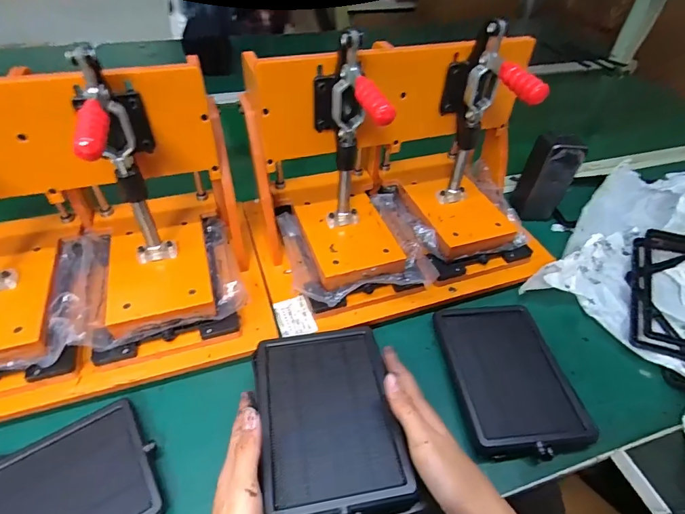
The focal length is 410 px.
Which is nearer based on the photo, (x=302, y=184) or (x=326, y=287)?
(x=326, y=287)

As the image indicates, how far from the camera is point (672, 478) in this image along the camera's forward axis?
370mm

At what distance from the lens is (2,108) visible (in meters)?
0.376

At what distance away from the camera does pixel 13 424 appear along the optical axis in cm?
39.2

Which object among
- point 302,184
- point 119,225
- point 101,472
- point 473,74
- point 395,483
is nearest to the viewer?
point 395,483

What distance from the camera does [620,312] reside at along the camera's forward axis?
495 mm

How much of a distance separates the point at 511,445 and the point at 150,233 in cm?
41.9

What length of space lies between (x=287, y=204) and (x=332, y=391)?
272 millimetres

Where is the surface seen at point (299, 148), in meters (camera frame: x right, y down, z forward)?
(-0.049, -0.124, 0.465)

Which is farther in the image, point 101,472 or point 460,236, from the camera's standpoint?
point 460,236

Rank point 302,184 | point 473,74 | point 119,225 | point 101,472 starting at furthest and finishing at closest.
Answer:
point 302,184 → point 119,225 → point 473,74 → point 101,472

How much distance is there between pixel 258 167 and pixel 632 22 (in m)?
1.166

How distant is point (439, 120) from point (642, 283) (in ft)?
1.064

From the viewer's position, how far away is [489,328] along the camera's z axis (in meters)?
0.471

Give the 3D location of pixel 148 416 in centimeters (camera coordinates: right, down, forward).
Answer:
(-19.0, 15.7, 40.1)

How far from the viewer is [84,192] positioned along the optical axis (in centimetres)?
48.0

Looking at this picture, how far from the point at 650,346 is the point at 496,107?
342 millimetres

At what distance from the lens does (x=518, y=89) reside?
39.0 cm

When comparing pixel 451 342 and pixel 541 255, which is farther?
pixel 541 255

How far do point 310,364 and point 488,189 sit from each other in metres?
0.375

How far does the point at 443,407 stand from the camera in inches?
17.05

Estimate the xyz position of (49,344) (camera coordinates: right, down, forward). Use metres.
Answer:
(-0.282, 0.084, 0.393)

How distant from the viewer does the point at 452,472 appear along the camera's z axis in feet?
0.972
